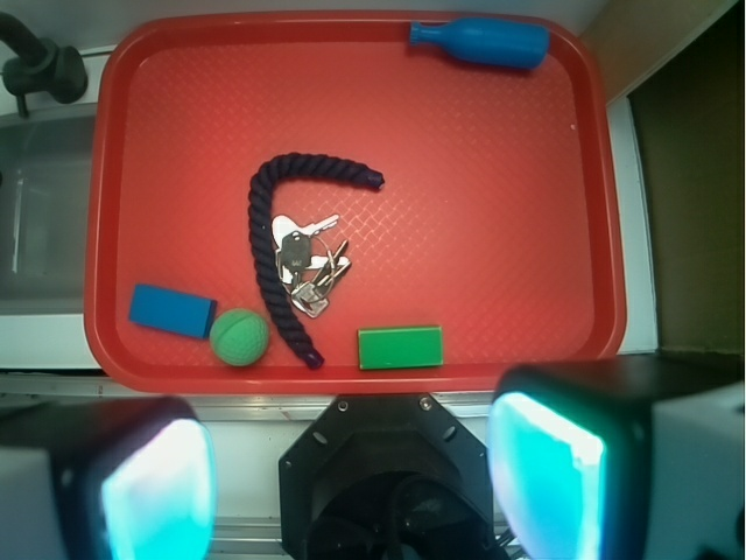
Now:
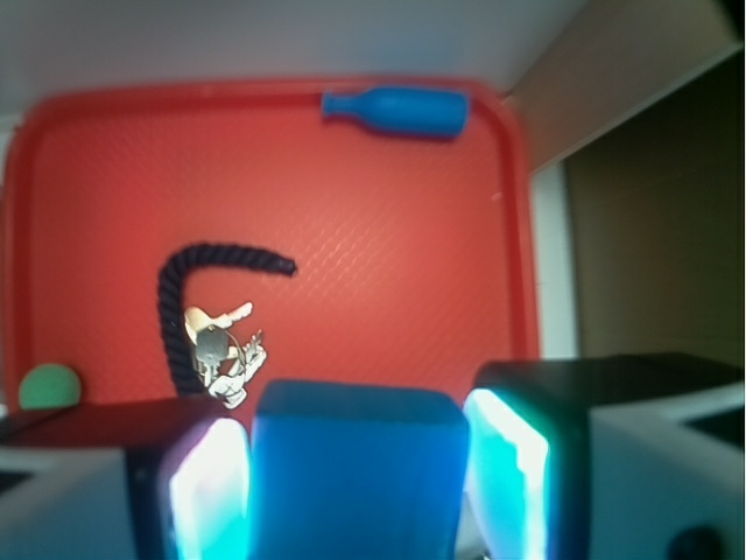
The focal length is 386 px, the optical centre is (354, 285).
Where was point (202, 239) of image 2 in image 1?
[293, 151]
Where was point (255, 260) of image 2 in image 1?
[344, 171]
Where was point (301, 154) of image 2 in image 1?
[387, 80]
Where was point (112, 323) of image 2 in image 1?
[201, 230]
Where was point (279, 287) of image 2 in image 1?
[365, 201]
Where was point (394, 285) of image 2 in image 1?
[476, 204]
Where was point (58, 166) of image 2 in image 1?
[156, 84]
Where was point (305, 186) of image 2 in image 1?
[392, 108]
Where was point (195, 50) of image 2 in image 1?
out of view
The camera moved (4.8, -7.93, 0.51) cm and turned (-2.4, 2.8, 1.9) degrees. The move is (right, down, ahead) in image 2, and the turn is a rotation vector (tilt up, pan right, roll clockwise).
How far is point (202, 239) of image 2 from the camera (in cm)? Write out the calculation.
Match in image 1: (293, 151)
Lens distortion: small
Without the rotation = (293, 151) rotated by (2.4, -2.8, -1.9) degrees = (268, 134)
Disparity in y = 134 − 239 = -105 px
Pixels from centre = 134 − 285 = -151 px
Depth = (focal length × move down − pixels from centre × move ahead) / disparity = (386 × (-7.93) − (-151) × 0.51) / (-105) = (-3060.98 − (-77.01)) / (-105) = -2983.97 / (-105) = 28.4 cm
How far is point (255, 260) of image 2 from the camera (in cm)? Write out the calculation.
Match in image 1: (344, 171)
Lens distortion: small
Without the rotation = (344, 171) rotated by (2.4, -2.8, -1.9) degrees = (321, 154)
Disparity in y = 154 − 260 = -106 px
Pixels from centre = 154 − 285 = -131 px
Depth = (focal length × move down − pixels from centre × move ahead) / disparity = (386 × (-7.93) − (-131) × 0.51) / (-106) = (-3060.98 − (-66.81)) / (-106) = -2994.17 / (-106) = 28.2 cm
